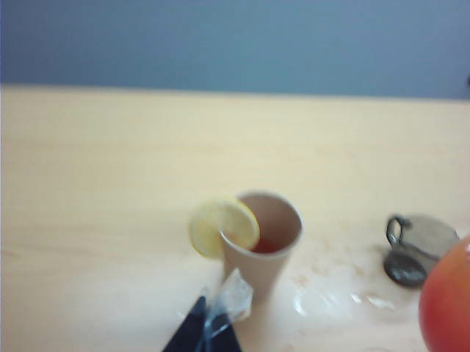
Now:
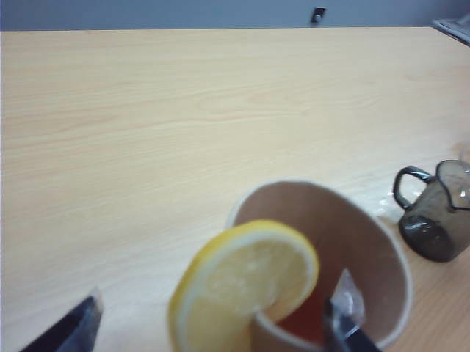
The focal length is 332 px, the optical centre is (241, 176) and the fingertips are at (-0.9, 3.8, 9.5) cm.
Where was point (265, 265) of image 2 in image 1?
[228, 215]
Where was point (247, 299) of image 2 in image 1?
[218, 225]
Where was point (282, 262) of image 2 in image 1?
[237, 217]
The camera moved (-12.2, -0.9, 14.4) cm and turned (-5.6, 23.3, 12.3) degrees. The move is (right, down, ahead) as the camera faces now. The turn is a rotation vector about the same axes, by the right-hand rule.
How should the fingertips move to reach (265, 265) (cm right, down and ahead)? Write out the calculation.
Same point in image 1: (228, 215)
Lens distortion: small
With the camera's turn undone = (228, 215) rotated by (5.6, -23.3, -12.3) degrees = (90, 202)
Parallax in x = 90 − 265 = -175 px
Pixels from centre = 90 − 241 = -151 px
Depth = (focal length × move right − pixels from centre × move ahead) ÷ parallax = (332 × (-12.2) − (-151) × 14.4) ÷ (-175) = (-4050.4 − (-2174.4)) ÷ (-175) = -1876 ÷ (-175) = 10.7 cm
Right of the camera = (x − centre x) × depth ÷ focal length = (265 − 241) × 10.7 ÷ 332 = 0.8 cm
Down from the camera = (y − centre y) × depth ÷ focal length = (265 − 176) × 10.7 ÷ 332 = 2.9 cm
Offset = (right, down, depth) − fingertips = (0.8, 2.9, 10.7) − (-0.9, 3.8, 9.5) = (1.7, -0.9, 1.2) cm
Between the fingers? no
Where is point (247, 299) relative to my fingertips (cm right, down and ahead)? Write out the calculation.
Same point in image 1: (218, 225)
Lens distortion: small
With the camera's turn undone = (218, 225) rotated by (5.6, -23.3, -12.3) degrees = (81, 215)
Parallax in x = 81 − 247 = -166 px
Pixels from centre = 81 − 241 = -160 px
Depth = (focal length × move right − pixels from centre × move ahead) ÷ parallax = (332 × (-12.2) − (-160) × 14.4) ÷ (-166) = (-4050.4 − (-2304)) ÷ (-166) = -1746.4 ÷ (-166) = 10.5 cm
Right of the camera = (x − centre x) × depth ÷ focal length = (247 − 241) × 10.5 ÷ 332 = 0.2 cm
Down from the camera = (y − centre y) × depth ÷ focal length = (299 − 176) × 10.5 ÷ 332 = 3.9 cm
Offset = (right, down, depth) − fingertips = (0.2, 3.9, 10.5) − (-0.9, 3.8, 9.5) = (1.1, 0.1, 1.0) cm
Between the fingers? maybe
